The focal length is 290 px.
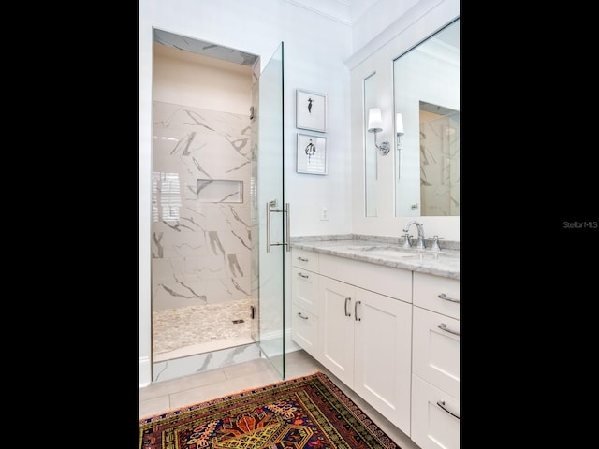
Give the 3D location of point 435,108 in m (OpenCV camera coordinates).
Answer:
(0.82, -0.70, 1.77)

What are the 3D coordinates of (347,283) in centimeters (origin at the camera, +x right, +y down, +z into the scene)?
(25, 31, 151)

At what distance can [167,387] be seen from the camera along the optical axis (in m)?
1.72

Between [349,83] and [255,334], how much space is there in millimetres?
2140

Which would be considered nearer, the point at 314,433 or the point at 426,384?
the point at 426,384

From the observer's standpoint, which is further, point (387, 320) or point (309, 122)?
point (309, 122)

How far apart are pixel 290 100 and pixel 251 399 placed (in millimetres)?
1995

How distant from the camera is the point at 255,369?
6.25ft

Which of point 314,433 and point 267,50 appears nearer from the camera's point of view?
point 314,433

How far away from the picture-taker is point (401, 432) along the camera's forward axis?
131 centimetres

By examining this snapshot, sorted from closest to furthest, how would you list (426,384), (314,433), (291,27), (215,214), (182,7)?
(426,384) < (314,433) < (182,7) < (291,27) < (215,214)

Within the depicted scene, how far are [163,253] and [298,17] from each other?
246 cm

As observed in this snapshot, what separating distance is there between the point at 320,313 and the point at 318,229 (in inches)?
29.2

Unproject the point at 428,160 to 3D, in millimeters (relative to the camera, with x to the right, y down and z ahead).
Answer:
(804, -400, 1826)

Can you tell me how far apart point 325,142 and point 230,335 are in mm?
1685

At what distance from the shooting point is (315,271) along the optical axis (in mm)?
1811

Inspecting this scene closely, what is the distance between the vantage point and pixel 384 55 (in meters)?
2.08

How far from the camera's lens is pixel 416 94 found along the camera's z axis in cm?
189

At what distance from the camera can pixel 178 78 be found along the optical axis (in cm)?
302

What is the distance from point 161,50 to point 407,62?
2362 mm

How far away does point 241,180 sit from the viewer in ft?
10.9

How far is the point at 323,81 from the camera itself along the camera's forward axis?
7.72 feet

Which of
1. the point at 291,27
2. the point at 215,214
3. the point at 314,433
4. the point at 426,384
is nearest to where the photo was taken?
the point at 426,384
